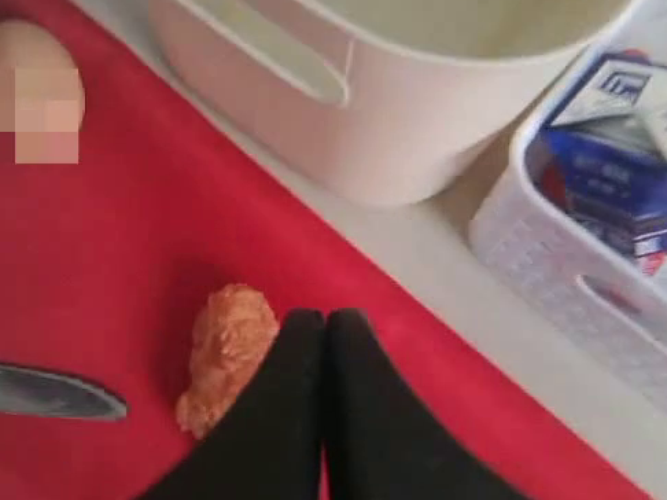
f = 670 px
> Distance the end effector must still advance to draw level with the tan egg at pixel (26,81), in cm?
Roughly 16.0 cm.
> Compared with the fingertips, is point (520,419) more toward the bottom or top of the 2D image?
Point (520,419) is nearer the bottom of the 2D image than the fingertips.
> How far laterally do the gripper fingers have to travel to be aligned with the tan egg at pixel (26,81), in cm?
It comes to 11.4 cm to the left.
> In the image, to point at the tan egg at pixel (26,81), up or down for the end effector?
Up, in its own frame.
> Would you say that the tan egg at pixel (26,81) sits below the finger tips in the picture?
No.
